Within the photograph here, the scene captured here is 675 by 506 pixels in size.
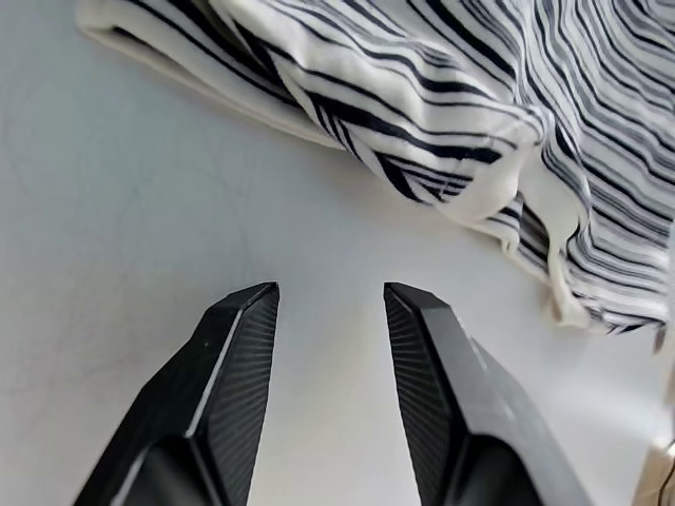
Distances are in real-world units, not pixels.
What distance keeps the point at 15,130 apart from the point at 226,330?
7.2 cm

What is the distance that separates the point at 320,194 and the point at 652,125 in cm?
25.5

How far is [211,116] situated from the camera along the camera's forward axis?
9.4cm

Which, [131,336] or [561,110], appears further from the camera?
[561,110]

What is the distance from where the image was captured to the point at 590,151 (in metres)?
0.188

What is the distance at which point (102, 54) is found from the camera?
0.080 metres

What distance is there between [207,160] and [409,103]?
0.207ft

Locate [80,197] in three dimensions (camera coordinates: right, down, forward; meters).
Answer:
(-0.066, -0.019, 0.083)

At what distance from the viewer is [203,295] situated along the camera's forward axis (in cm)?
9.8

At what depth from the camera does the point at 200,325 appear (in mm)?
69

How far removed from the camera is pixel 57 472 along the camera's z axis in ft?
0.275

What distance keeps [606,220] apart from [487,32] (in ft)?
0.506

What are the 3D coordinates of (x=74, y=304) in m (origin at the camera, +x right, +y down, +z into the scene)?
(-0.068, 0.008, 0.084)

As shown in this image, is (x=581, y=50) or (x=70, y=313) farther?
(x=581, y=50)

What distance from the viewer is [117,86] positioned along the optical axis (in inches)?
3.25

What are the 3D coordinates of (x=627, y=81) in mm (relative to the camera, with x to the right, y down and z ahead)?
(187, -122, 202)

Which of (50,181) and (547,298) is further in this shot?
(547,298)

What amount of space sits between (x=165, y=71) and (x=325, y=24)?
1.77 inches

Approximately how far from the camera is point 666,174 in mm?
227

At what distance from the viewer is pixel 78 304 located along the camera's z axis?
8.4 cm

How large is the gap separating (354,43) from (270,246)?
64mm
